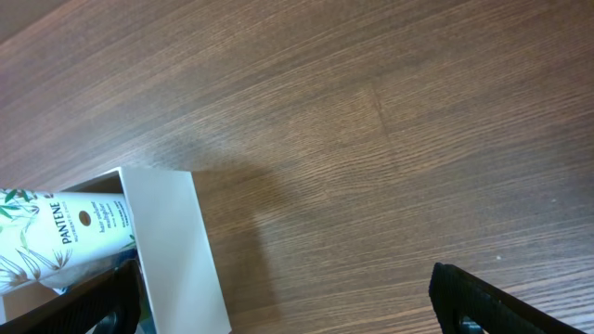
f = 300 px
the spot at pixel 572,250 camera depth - 25.3 cm.
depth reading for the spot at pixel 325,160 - 31.2 cm.
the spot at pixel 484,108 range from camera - 27.7 cm.
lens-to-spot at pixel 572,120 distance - 25.9 cm.
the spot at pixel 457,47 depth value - 28.6 cm.
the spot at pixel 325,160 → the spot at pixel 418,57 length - 13.6 cm.
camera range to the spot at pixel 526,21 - 27.3 cm.
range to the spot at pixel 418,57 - 29.5 cm.
